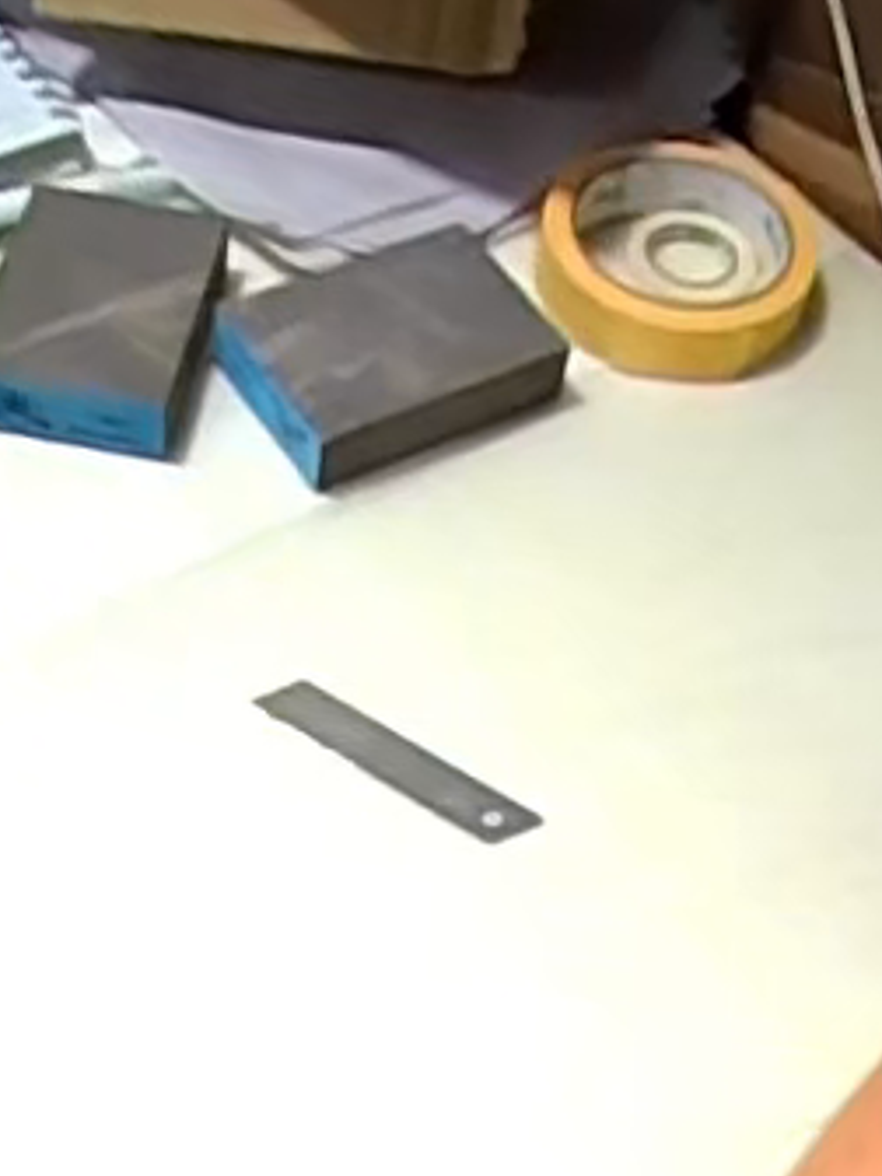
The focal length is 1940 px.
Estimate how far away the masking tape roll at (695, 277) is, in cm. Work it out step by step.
Opposite edges: (535, 263), (820, 263)
Physical size ~ 10.0 cm
Size in the image = 820 - 535 = 285 px
Distance from the camera = focal length * physical size / size in the image = 1940 * 10.0 / 285 = 68.1 cm
